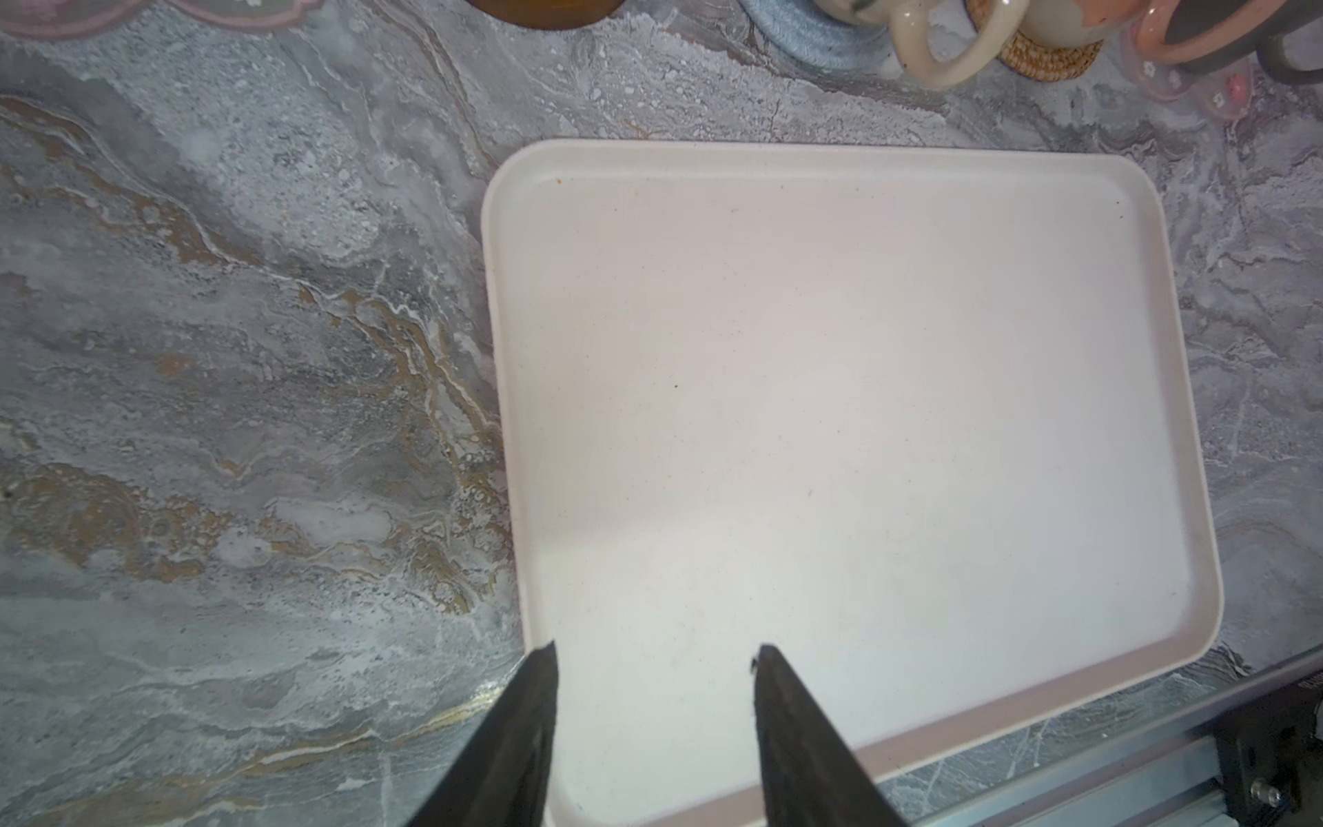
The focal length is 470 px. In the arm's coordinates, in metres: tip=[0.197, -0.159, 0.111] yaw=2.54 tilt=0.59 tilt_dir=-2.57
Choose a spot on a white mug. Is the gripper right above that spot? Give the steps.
White mug: pixel (916, 58)
Spot straight below the gripper: (590, 557)
Offset right in the picture ≈ 0.137 m
Offset up in the picture ≈ 0.200 m
Picture right, in the arm's axes = (cos(yaw), sin(yaw)) = (cos(2.54), sin(2.54)) = (-0.824, 0.566)
Picture up, in the arm's axes = (-sin(yaw), cos(yaw)) = (-0.566, -0.824)
Move = offset right × picture right + offset up × picture up = 0.137 × (-0.824, 0.566) + 0.200 × (-0.566, -0.824) = (-0.226, -0.087) m
Goal = tip + move = (0.197, -0.159) + (-0.226, -0.087) = (-0.029, -0.246) m
Distance to move = √((-0.226)² + (-0.087)²) = 0.242 m
Lined up (within 0.02 m)? 0.242 ≥ 0.02, so no
